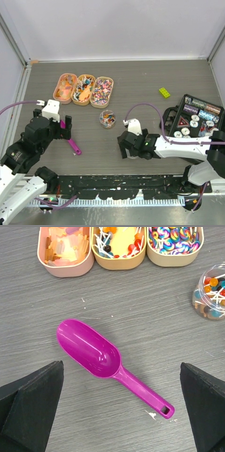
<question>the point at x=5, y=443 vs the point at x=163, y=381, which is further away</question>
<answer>The point at x=163, y=381</answer>
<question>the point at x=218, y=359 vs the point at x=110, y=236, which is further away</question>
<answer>The point at x=110, y=236</answer>
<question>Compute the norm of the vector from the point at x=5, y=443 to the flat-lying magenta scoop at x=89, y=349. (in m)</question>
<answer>0.266 metres</answer>
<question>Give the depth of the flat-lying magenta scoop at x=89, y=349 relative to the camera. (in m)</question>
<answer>0.344 metres</answer>
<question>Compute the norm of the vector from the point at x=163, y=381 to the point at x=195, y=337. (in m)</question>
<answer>0.099 metres</answer>
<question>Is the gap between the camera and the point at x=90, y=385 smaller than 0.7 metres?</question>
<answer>Yes</answer>
